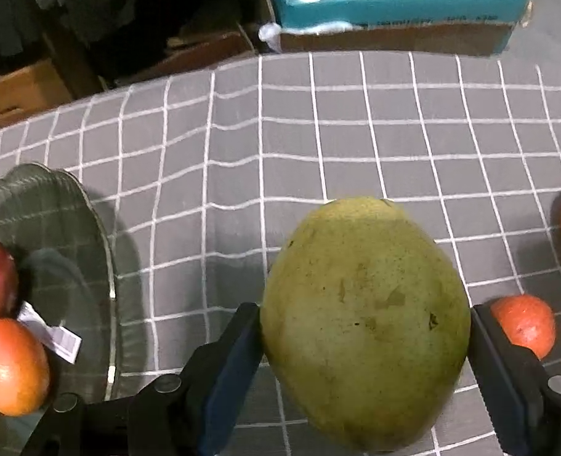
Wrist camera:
Measured in 3D, the distance from the surface at x=401, y=359 to the surface at x=475, y=80 is 27cm.
The z-distance from the camera to the surface at x=505, y=275 is 22cm.
Looking through the camera, the surface at x=87, y=274 is about 24cm away.
Of the surface at x=475, y=80 and the surface at x=404, y=348, the one sitting further away is the surface at x=475, y=80.
From the lens, the surface at x=401, y=359 is about 8cm away.
The estimated depth of the surface at x=399, y=228 from the camera is 10cm.
